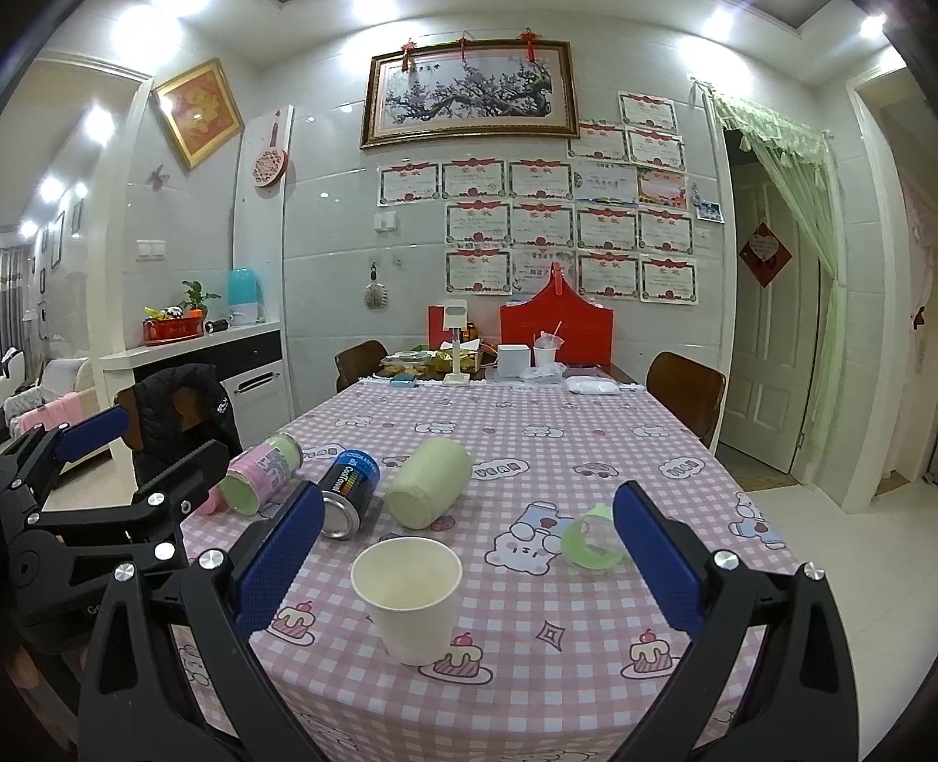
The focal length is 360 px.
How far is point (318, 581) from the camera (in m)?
0.290
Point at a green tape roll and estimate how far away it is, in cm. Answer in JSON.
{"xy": [590, 541], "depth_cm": 33.4}
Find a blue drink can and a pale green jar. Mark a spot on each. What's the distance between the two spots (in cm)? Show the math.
Blue drink can: pixel (347, 493), depth: about 35.4 cm
Pale green jar: pixel (430, 484), depth: about 37.4 cm
Offset across the image: about 8.6 cm
Depth offset = 37.4 - 35.4 = 2.0 cm
Distance = sqrt(offset across the image^2 + depth offset^2) = sqrt(8.6^2 + 2.0^2) = 8.8 cm
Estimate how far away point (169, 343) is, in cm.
98.5
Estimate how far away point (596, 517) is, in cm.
31.4
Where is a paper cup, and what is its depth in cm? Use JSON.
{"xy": [407, 598], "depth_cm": 24.8}
